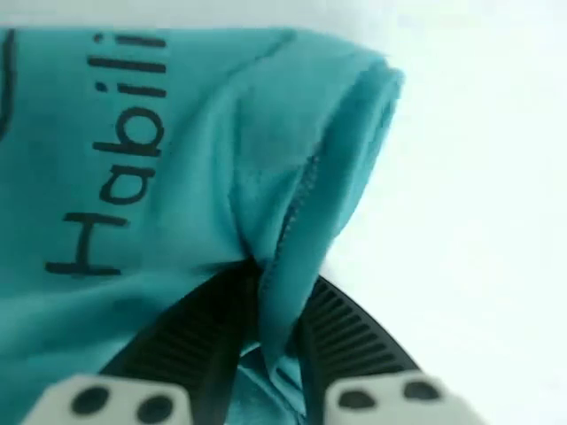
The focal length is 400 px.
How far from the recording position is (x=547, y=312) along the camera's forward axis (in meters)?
0.150

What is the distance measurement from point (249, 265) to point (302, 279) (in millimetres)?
20

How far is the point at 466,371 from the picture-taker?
0.158m

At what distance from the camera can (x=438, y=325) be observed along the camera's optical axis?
14.9 centimetres

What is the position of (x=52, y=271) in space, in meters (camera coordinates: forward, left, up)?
(0.121, 0.073, -0.018)

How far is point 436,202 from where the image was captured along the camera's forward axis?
131 mm

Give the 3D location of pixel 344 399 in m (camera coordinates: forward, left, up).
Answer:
(0.074, -0.009, -0.035)

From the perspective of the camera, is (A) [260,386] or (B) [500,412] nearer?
(A) [260,386]

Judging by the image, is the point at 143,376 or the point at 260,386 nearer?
the point at 143,376

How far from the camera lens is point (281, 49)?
11.2 cm

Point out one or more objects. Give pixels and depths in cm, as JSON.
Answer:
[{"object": "teal shirt", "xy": [178, 177], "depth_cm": 11.6}]

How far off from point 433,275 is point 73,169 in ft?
0.397

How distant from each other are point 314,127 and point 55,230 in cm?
8.2

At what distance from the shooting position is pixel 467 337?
15.2cm

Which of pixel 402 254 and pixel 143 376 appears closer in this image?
pixel 143 376

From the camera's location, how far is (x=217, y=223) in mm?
122

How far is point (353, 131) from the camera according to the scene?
0.367 ft

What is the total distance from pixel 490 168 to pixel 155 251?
109 mm
